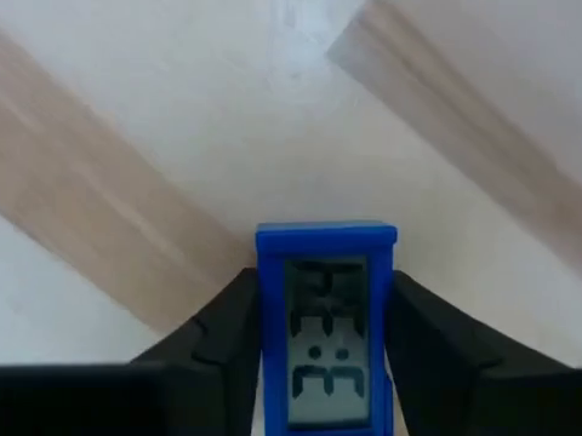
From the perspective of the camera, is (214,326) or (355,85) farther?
(355,85)

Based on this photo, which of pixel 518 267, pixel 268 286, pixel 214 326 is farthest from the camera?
pixel 518 267

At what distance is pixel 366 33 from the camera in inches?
4.23

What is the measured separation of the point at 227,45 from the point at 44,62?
4.9cm

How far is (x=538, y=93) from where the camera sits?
0.11 meters

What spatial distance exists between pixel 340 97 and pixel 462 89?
3.5 centimetres

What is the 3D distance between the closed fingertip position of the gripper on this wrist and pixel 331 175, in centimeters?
3.1

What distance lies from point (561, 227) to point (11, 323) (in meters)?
0.16

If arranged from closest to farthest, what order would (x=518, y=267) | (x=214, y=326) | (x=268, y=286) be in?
(x=214, y=326), (x=268, y=286), (x=518, y=267)

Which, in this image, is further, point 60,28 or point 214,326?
point 60,28

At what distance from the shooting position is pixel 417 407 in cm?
7.9

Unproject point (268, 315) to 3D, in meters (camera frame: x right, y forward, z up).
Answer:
(-0.005, 0.094, -0.023)

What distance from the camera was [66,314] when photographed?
0.362ft

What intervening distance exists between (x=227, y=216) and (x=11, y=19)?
0.08 m

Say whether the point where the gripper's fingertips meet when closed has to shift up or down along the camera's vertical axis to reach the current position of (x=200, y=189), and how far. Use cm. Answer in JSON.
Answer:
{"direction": "up", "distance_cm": 2.7}

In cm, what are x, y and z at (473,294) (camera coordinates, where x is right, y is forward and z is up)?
(5.4, 11.8, -2.3)

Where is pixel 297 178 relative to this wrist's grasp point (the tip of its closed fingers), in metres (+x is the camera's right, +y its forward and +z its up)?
(-0.007, 0.001, 0.030)

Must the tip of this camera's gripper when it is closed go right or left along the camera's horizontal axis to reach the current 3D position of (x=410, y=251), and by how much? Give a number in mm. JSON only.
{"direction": "right", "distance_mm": 26}

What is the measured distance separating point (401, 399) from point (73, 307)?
0.09 m

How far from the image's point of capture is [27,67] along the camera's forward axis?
4.04 inches

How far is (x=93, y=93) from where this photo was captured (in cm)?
10.5

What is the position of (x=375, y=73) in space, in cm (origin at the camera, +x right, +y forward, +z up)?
(2.3, 10.9, 4.0)

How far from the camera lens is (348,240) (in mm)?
94

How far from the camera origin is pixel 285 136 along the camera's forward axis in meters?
0.11

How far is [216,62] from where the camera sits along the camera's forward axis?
10.6 centimetres

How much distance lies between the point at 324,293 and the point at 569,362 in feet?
0.28
